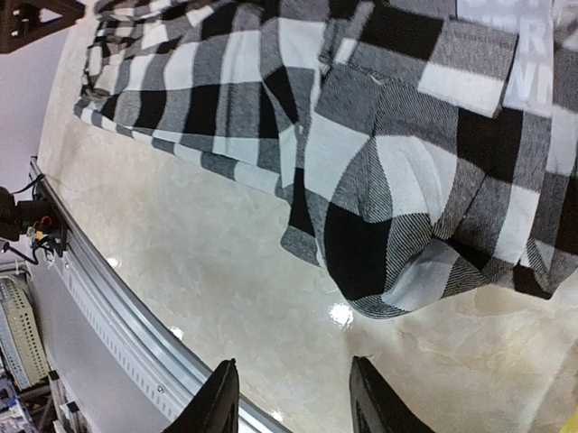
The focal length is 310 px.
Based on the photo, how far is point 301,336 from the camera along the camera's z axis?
0.217m

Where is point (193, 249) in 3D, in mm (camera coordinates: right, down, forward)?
(-86, 30, 265)

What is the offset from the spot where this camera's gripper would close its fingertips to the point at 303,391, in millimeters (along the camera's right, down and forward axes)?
(9, 89, 126)

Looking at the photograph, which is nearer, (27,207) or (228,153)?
(228,153)

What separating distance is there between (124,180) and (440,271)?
329 mm

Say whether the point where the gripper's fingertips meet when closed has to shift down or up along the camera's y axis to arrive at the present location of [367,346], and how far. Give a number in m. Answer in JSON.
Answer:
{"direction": "down", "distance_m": 0.037}

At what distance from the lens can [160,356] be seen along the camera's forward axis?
0.307 metres

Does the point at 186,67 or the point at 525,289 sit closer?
the point at 525,289

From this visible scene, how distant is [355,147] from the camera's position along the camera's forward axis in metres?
0.147

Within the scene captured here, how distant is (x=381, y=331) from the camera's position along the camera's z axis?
0.616ft

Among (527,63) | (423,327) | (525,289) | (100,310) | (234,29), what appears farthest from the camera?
(100,310)

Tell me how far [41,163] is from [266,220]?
0.586 meters

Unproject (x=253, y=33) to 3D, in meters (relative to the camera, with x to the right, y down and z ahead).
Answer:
(-0.026, -0.125, 0.186)

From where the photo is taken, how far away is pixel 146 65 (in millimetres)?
260

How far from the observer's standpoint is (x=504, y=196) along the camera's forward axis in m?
0.120

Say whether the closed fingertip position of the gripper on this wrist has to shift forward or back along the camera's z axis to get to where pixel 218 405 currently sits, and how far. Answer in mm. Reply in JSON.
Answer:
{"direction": "back", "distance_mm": 28}

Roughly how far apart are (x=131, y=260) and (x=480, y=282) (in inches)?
13.17

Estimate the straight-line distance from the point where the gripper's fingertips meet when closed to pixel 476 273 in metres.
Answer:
0.086

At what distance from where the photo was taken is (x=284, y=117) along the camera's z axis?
191 millimetres

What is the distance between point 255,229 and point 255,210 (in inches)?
0.56

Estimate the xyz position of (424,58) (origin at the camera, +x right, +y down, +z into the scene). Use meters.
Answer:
(0.065, -0.076, 0.126)

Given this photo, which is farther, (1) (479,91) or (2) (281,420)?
(2) (281,420)

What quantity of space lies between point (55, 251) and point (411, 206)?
0.589 m

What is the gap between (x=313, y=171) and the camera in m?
0.161

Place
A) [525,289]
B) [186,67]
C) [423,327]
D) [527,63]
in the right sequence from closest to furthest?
1. [527,63]
2. [525,289]
3. [423,327]
4. [186,67]

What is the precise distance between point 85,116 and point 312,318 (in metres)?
0.383

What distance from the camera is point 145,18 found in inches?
10.86
